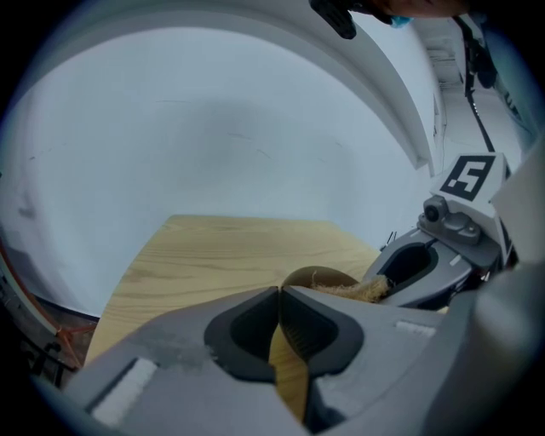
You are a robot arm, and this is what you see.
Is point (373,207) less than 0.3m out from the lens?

no

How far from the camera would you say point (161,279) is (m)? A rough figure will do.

It's about 0.14m away.

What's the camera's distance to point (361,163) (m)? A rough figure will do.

0.53m from the camera.

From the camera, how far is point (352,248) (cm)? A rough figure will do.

Point (352,248) sits about 34cm away.

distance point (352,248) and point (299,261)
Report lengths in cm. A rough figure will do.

About 20cm apart.

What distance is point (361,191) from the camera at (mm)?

Its depth is about 598mm.

